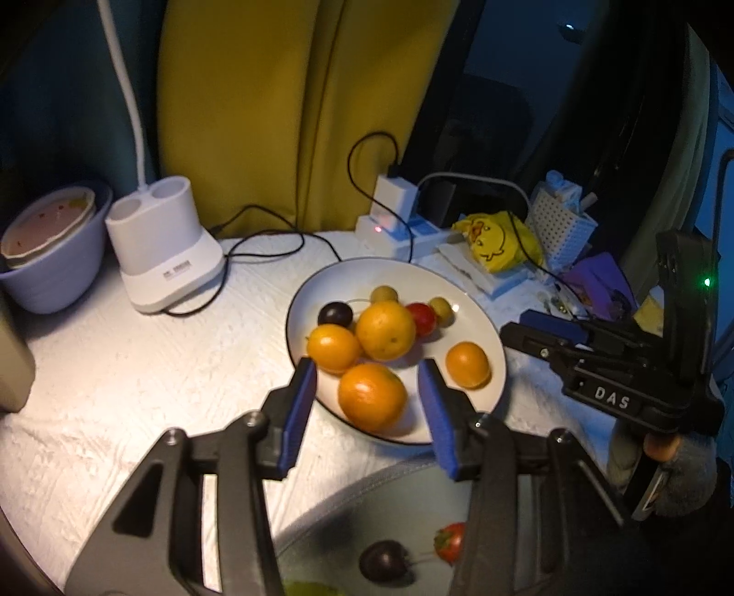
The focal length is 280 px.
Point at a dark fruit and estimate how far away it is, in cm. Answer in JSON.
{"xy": [337, 313], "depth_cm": 20.4}
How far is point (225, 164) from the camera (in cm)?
22.9
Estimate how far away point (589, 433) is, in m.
0.195
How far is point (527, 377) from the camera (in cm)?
23.8
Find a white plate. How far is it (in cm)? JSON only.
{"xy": [347, 280], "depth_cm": 25.0}
